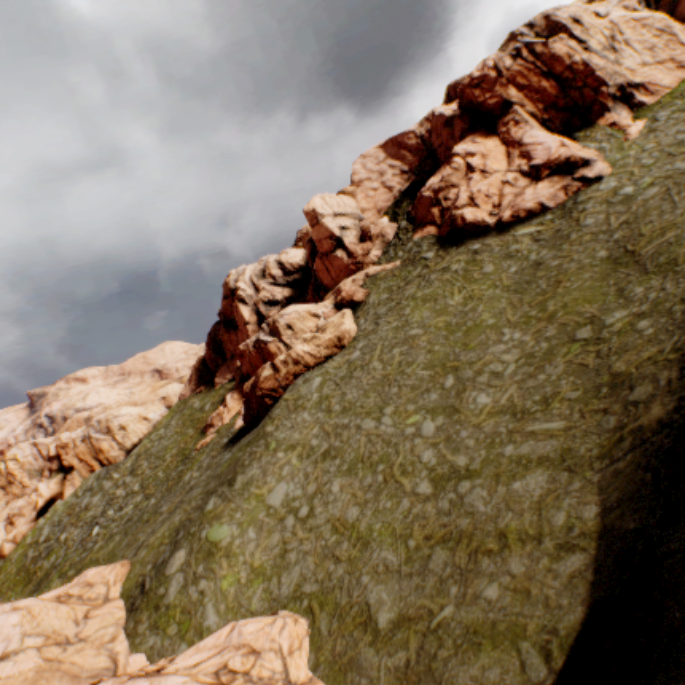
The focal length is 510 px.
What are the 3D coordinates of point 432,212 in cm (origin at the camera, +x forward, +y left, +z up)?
(4354, -763, 1103)

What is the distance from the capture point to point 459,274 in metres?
36.2

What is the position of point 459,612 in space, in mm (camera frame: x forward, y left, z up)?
(16469, -3767, -8714)

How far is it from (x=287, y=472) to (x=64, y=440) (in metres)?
46.8

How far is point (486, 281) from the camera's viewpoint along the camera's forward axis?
33.7m

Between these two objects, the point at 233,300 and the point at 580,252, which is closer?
the point at 580,252

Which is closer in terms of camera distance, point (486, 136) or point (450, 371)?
point (450, 371)

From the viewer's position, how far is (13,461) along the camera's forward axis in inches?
2696

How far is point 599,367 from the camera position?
21.5 metres

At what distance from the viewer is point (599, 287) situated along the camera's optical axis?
86.2 ft

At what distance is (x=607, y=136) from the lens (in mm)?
39168

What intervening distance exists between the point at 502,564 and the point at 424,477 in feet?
21.5

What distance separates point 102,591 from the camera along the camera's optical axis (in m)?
29.3

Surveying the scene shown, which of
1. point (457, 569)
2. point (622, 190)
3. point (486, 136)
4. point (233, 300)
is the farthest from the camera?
point (233, 300)

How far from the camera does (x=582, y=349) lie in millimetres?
23224

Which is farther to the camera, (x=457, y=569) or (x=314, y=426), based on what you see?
(x=314, y=426)

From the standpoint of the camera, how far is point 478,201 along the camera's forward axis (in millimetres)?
39400

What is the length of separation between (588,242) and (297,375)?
20583 millimetres

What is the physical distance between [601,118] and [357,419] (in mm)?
31836

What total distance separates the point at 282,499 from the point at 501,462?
11.9 metres

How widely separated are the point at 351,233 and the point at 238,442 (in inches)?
937

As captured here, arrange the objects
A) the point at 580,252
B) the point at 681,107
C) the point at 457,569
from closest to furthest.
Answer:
the point at 457,569, the point at 580,252, the point at 681,107

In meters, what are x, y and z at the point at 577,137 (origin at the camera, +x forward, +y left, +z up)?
(41.34, -18.86, 16.43)
